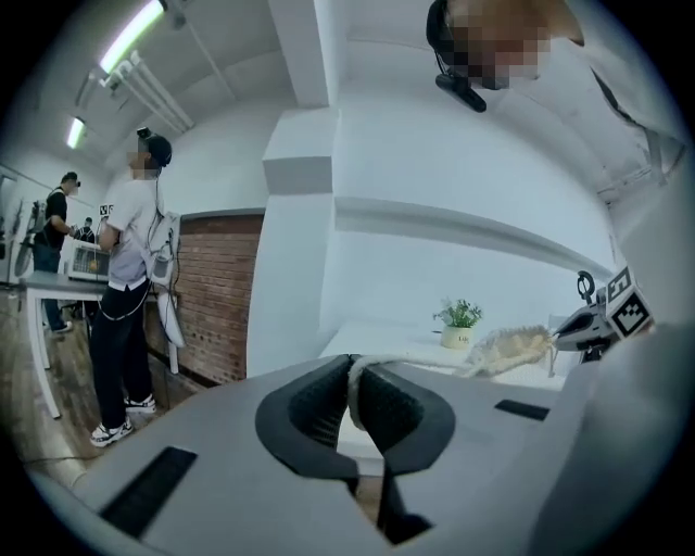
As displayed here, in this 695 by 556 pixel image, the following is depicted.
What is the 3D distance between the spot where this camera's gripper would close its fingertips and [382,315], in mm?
943

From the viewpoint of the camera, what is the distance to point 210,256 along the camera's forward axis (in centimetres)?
113.3

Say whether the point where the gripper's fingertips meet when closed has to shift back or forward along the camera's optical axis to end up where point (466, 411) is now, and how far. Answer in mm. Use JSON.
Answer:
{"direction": "back", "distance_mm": 63}

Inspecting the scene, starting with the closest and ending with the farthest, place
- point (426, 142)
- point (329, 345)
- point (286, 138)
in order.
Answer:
point (329, 345) < point (286, 138) < point (426, 142)

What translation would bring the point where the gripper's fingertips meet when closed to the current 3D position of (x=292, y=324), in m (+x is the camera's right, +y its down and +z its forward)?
(-0.305, 0.210, 0.730)

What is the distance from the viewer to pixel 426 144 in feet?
3.261

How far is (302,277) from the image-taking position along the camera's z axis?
86.5 centimetres

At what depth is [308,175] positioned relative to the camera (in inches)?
33.54

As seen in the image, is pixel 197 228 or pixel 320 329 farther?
pixel 197 228

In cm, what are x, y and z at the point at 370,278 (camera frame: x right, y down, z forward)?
(14.6, 2.1, 103.7)

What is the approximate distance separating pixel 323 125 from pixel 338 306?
3.805ft

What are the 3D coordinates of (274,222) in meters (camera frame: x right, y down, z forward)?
(-0.442, -0.320, 0.914)

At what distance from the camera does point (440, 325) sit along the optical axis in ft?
3.226

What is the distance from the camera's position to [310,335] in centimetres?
82.9

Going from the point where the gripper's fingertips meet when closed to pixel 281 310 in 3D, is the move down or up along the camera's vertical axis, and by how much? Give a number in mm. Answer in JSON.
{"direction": "down", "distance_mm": 137}

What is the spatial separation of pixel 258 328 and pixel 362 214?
972 millimetres

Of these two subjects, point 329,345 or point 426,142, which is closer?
point 329,345

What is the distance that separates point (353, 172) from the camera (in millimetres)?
969

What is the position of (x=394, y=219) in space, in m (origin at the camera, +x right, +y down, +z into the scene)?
(0.322, -0.383, 1.080)

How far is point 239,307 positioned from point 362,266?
3.078 feet

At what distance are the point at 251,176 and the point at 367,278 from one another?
1.158 meters

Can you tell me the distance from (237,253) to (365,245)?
3.165 ft

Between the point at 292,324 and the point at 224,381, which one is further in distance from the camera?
the point at 224,381

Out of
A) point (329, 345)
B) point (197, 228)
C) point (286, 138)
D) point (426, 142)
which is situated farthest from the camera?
point (197, 228)

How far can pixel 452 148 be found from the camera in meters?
0.991

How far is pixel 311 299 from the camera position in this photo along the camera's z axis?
0.849 m

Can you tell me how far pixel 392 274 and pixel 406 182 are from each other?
605 millimetres
